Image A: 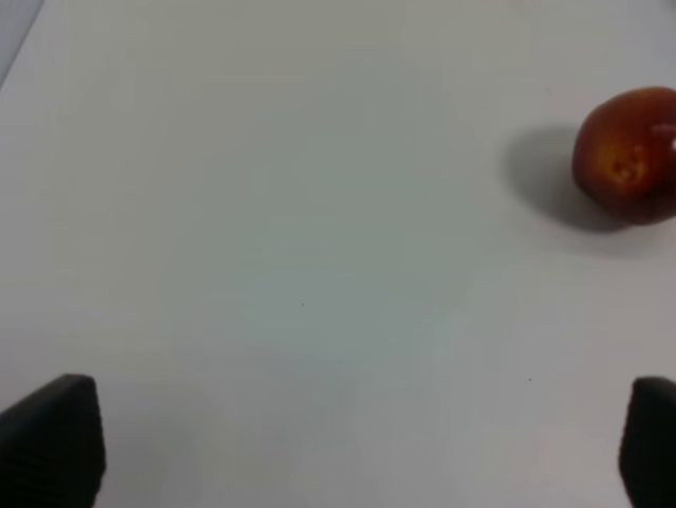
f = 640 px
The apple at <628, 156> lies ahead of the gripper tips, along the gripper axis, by 24 centimetres.
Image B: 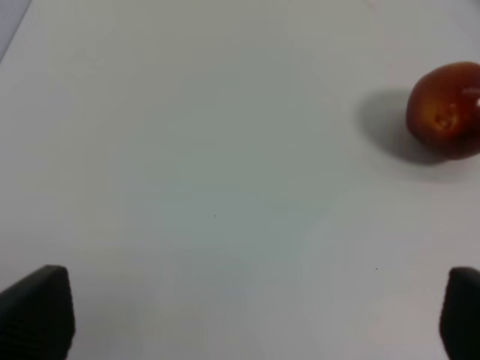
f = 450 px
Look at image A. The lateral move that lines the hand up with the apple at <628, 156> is 15 centimetres right.
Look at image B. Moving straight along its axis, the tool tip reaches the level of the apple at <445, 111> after 24 centimetres.
